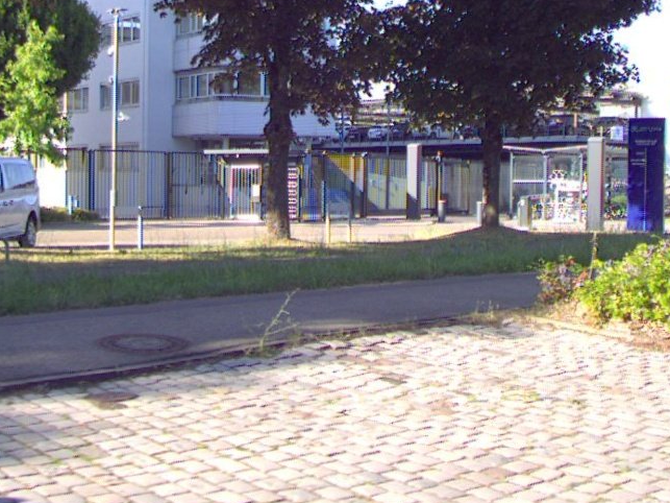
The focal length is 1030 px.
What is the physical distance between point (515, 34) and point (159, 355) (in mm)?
15181

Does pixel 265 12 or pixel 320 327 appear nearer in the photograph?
pixel 320 327

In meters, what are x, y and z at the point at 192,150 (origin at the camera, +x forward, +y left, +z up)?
(59.96, 8.46, 5.65)

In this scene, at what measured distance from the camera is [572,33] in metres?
22.5

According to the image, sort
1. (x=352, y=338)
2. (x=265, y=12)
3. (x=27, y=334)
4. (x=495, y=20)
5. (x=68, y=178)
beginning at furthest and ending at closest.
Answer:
(x=68, y=178), (x=495, y=20), (x=265, y=12), (x=352, y=338), (x=27, y=334)

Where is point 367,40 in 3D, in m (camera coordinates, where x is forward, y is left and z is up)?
(23.31, -0.69, 4.59)

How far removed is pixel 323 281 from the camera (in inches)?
507

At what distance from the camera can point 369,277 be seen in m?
13.5

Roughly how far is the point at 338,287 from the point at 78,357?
5.13 meters

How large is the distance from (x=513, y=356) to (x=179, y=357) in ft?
9.11

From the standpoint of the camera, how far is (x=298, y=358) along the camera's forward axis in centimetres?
834

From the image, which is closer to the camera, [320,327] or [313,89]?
[320,327]

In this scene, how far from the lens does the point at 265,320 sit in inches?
340

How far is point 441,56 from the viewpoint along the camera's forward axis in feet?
78.7

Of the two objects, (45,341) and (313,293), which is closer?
(45,341)

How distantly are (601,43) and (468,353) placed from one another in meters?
14.5

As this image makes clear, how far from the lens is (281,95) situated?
1950 cm

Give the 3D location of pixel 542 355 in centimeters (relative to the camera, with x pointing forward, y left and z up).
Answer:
(882, -170, -82)

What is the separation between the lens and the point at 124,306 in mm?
10246

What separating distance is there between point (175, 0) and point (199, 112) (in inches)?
1451

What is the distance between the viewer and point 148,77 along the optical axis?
189ft

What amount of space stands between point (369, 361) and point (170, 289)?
144 inches

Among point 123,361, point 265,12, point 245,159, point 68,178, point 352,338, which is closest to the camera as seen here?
point 123,361
